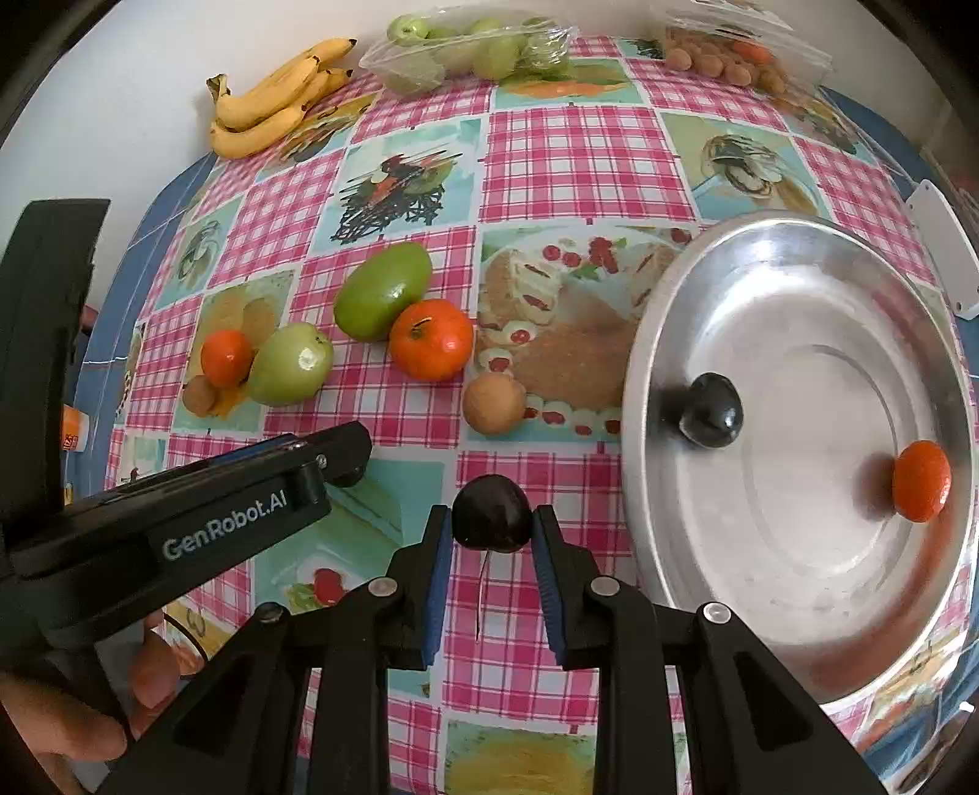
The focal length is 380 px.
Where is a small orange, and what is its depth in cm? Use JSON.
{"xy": [429, 346], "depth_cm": 14.9}
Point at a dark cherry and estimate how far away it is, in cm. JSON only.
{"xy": [491, 509], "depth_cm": 11.4}
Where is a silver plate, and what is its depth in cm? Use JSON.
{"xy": [780, 525], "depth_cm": 12.3}
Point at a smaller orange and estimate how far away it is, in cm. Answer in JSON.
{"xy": [226, 351], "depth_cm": 18.3}
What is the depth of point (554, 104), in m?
0.20
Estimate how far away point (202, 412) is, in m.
0.20
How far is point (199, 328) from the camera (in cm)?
23.6
